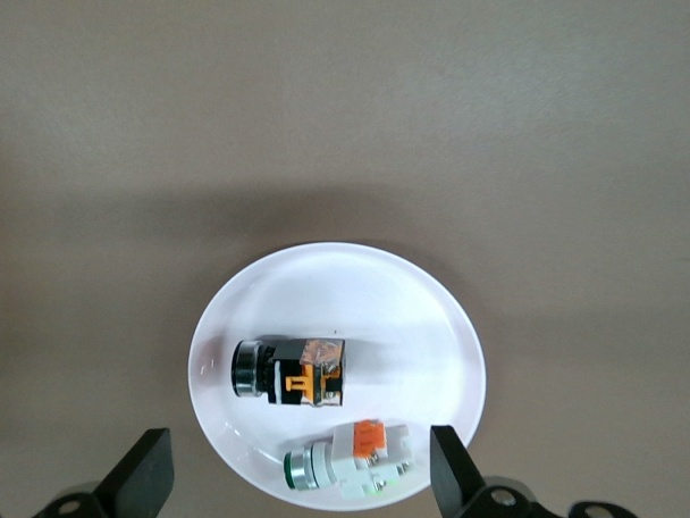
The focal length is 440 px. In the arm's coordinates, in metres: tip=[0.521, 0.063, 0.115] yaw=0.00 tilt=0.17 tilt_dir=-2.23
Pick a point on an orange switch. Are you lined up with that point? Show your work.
Orange switch: at (293, 369)
Where the gripper would land: (329, 322)
Gap right in the image ≈ -0.018 m
Gap up in the image ≈ -0.016 m
Image right, in the arm's axes = (cos(yaw), sin(yaw)) = (cos(0.00), sin(0.00)) = (1.000, 0.000)
Image up, in the arm's axes = (-sin(yaw), cos(yaw)) = (0.000, 1.000)
Move = gap right × image right + gap up × image up = -0.018 × (1.000, 0.000) + (-0.016) × (0.000, 1.000) = (-0.018, -0.016) m
Target = tip + move = (0.521, 0.063) + (-0.018, -0.016) = (0.503, 0.047) m
Length of the move = √((-0.018)² + (-0.016)²) = 0.024 m
Lined up (within 0.02 m)? 0.024 ≥ 0.02, so no
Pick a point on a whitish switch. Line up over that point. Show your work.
Whitish switch: at (344, 461)
Where the gripper would land: (329, 322)
Gap right in the image ≈ 0.011 m
Gap up in the image ≈ -0.078 m
Image right, in the arm's axes = (cos(yaw), sin(yaw)) = (cos(0.00), sin(0.00)) = (1.000, 0.000)
Image up, in the arm's axes = (-sin(yaw), cos(yaw)) = (0.000, 1.000)
Move = gap right × image right + gap up × image up = 0.011 × (1.000, 0.000) + (-0.078) × (0.000, 1.000) = (0.011, -0.078) m
Target = tip + move = (0.521, 0.063) + (0.011, -0.078) = (0.532, -0.015) m
Length of the move = √(0.011² + (-0.078)²) = 0.079 m
Already lined up (within 0.02 m)? 0.079 ≥ 0.02, so no
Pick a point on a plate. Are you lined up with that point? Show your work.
Plate: at (418, 307)
Where the gripper would land: (329, 322)
Gap right in the image ≈ 0.055 m
Gap up in the image ≈ 0.012 m
Image right, in the arm's axes = (cos(yaw), sin(yaw)) = (cos(0.00), sin(0.00)) = (1.000, 0.000)
Image up, in the arm's axes = (-sin(yaw), cos(yaw)) = (0.000, 1.000)
Move = gap right × image right + gap up × image up = 0.055 × (1.000, 0.000) + 0.012 × (0.000, 1.000) = (0.055, 0.012) m
Target = tip + move = (0.521, 0.063) + (0.055, 0.012) = (0.576, 0.075) m
Length of the move = √(0.055² + 0.012²) = 0.056 m
Lined up (within 0.02 m)? 0.056 ≥ 0.02, so no
